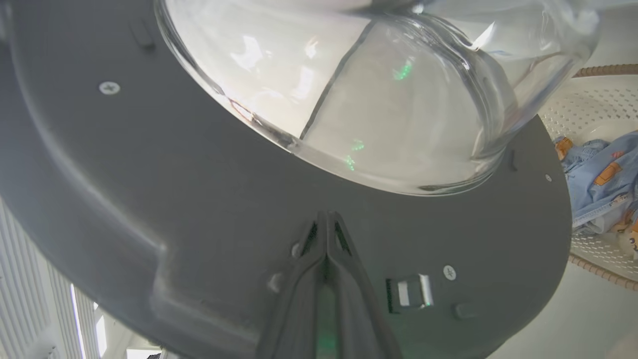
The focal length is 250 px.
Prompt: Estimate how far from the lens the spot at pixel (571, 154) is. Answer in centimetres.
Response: 37.2

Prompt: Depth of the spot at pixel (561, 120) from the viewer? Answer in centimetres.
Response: 37.3

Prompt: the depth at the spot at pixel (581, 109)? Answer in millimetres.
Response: 359

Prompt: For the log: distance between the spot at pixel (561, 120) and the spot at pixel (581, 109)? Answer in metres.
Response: 0.029

